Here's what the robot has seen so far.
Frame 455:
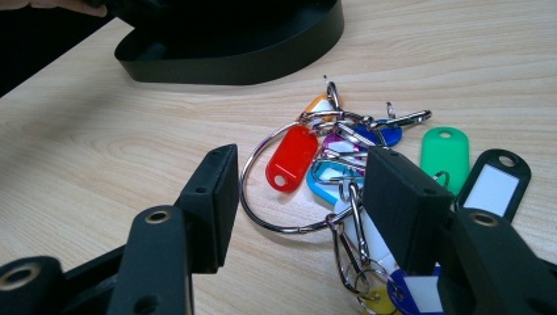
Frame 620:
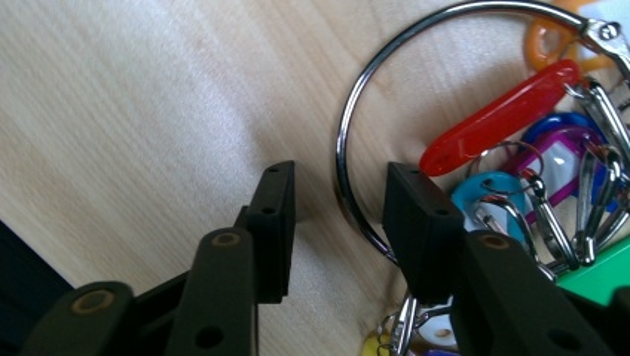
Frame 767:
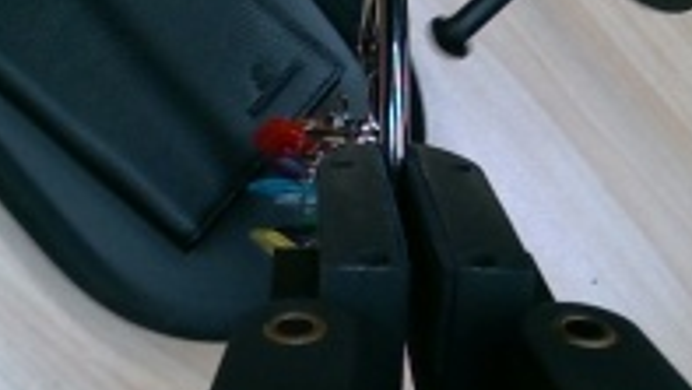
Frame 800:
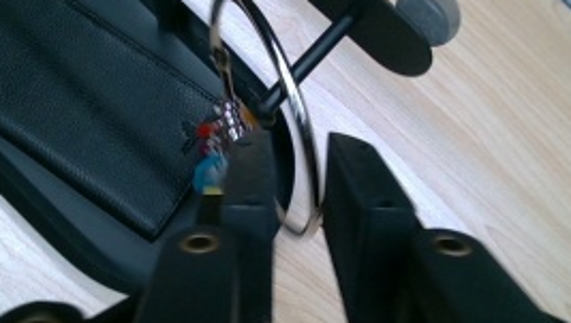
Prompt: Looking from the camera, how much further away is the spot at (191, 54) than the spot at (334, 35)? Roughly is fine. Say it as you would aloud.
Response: seventeen centimetres

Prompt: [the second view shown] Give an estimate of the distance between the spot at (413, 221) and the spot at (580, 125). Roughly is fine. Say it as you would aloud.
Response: six centimetres

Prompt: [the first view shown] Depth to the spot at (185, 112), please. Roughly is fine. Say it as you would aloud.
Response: twenty-six centimetres

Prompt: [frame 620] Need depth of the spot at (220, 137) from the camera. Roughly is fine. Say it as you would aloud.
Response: ten centimetres

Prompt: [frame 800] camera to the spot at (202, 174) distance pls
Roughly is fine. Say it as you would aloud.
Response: twenty-nine centimetres

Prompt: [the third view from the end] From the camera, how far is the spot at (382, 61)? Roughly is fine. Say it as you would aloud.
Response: nine centimetres

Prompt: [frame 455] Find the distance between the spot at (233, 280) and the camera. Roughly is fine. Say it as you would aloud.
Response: fourteen centimetres

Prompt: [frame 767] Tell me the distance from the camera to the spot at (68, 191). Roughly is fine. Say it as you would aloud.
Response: thirty centimetres

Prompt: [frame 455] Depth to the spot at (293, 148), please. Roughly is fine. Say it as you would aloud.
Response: seventeen centimetres

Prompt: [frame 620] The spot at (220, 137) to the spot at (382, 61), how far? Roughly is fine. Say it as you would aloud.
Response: five centimetres

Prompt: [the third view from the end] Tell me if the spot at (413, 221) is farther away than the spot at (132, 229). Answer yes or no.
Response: no

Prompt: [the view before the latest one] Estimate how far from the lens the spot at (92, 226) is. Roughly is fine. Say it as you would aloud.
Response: thirty centimetres

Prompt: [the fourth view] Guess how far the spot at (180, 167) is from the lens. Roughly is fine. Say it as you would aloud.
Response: thirty centimetres

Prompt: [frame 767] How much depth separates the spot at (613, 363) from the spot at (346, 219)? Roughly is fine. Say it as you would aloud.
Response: two centimetres

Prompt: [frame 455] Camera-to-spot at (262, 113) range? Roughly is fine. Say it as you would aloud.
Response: twenty-three centimetres

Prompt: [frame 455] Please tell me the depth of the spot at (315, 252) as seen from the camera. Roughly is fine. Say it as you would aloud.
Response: fourteen centimetres

